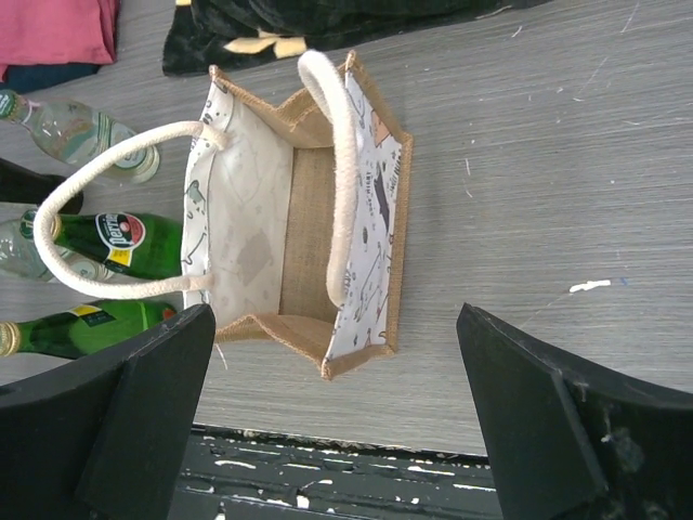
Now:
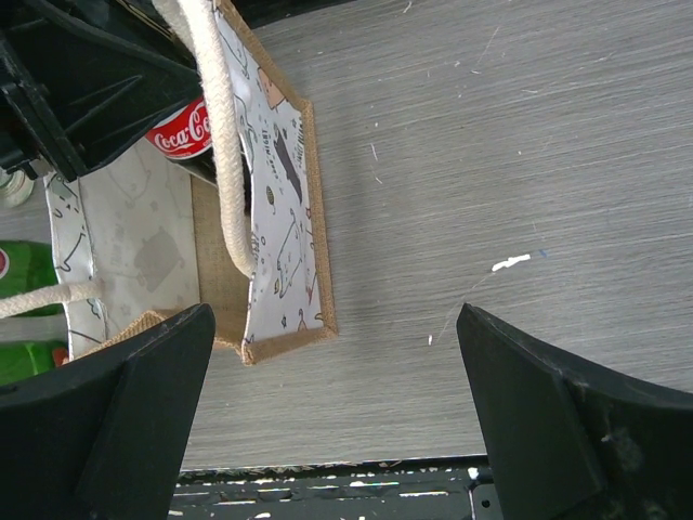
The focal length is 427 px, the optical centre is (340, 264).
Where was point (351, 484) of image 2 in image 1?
[409, 468]
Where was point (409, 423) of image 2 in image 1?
[471, 421]
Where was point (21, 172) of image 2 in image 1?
[151, 154]
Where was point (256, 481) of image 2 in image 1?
[322, 451]
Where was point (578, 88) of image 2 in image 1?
[684, 123]
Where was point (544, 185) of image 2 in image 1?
[633, 216]
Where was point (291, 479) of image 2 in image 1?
[355, 454]
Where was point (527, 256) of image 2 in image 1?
[607, 282]
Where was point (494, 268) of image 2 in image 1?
[572, 289]
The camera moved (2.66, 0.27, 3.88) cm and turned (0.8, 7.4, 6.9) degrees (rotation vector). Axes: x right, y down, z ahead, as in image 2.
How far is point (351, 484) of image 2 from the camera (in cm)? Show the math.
In image 1: (409, 468)
Lens distortion: small
With the camera's turn undone = (409, 468) rotated by (-0.8, -7.4, -6.9) degrees = (378, 466)
Shift in x = 378 - 351 = 27 px
Pixels from centre = 378 - 340 = 38 px
Depth = (focal length * move right - pixels from centre * move ahead) / shift = (427 * 2.66 - 38 * 3.88) / 27 = (1135.82 - 147.44) / 27 = 988.38 / 27 = 36.6 cm
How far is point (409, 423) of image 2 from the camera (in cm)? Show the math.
In image 1: (471, 421)
Lens distortion: small
With the camera's turn undone = (471, 421) rotated by (-0.8, -7.4, -6.9) degrees = (431, 409)
Shift in x = 431 - 409 = 22 px
Pixels from centre = 431 - 340 = 91 px
Depth = (focal length * move right - pixels from centre * move ahead) / shift = (427 * 2.66 - 91 * 3.88) / 22 = (1135.82 - 353.08) / 22 = 782.74 / 22 = 35.6 cm
